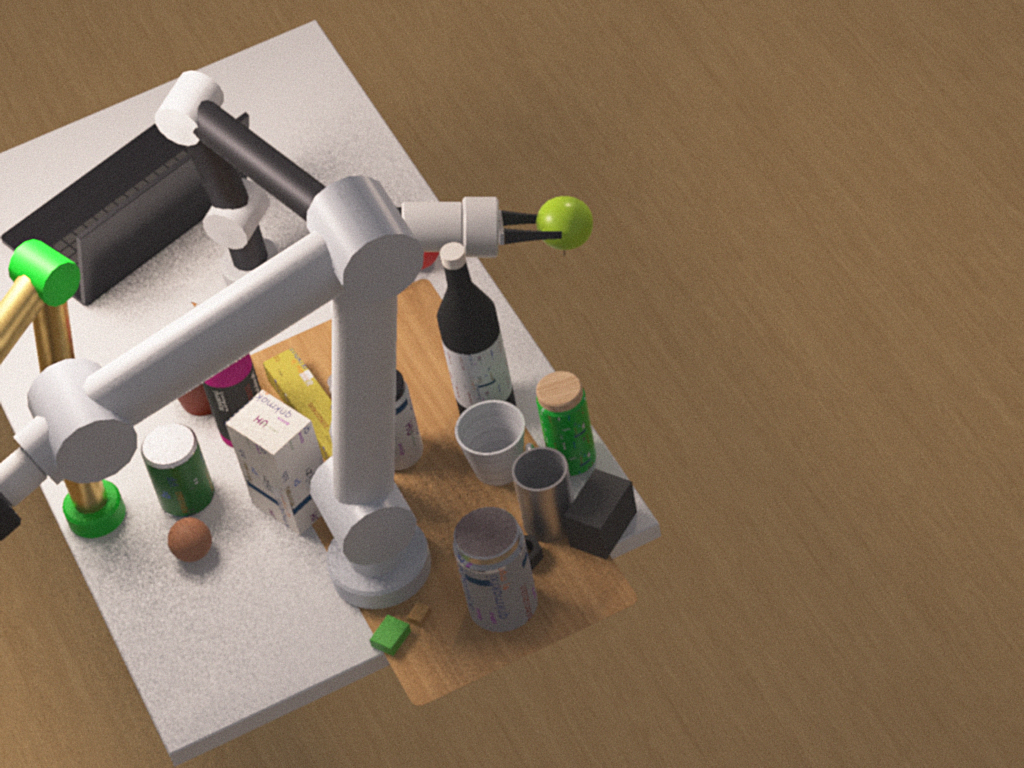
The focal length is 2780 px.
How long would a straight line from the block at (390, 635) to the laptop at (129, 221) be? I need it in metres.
0.74
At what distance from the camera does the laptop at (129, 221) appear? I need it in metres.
3.78
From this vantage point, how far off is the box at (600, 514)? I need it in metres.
3.43
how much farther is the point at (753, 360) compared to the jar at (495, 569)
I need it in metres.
1.31
